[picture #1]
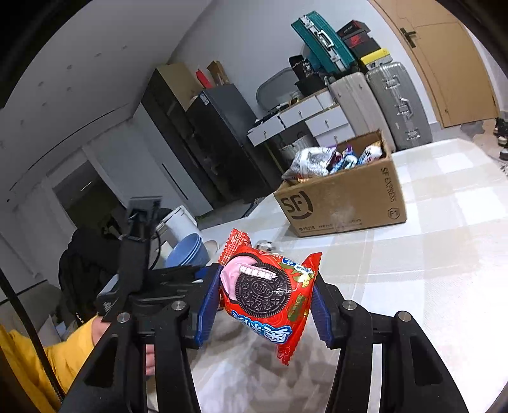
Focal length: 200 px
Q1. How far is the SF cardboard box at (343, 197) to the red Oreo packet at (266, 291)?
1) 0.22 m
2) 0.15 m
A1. 1

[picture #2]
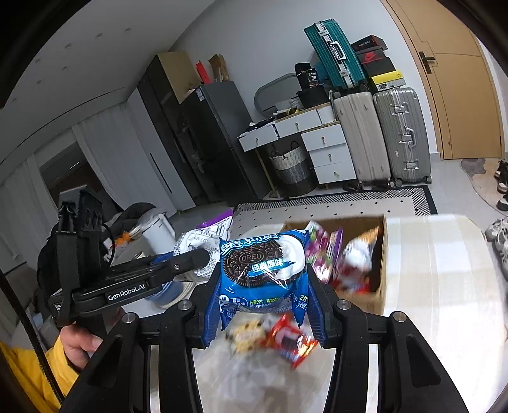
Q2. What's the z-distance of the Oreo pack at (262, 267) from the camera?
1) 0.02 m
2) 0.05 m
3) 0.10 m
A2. 3

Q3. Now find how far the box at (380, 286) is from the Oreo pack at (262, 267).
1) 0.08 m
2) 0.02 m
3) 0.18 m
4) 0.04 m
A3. 3

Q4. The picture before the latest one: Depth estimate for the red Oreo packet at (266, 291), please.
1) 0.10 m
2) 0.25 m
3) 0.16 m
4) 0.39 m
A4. 1

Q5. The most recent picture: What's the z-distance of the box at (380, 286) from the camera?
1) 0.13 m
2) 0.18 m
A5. 2

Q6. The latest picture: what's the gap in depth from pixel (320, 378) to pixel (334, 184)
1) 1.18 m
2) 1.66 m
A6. 2

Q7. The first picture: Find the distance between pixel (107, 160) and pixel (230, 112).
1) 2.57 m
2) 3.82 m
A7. 1

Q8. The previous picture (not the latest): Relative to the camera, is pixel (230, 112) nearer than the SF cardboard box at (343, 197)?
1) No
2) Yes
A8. 1

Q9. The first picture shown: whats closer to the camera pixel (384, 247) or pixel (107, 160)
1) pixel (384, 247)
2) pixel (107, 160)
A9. 1

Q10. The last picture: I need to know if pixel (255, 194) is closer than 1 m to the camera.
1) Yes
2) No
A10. 2

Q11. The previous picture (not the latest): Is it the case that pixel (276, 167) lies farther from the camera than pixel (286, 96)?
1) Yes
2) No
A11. 1

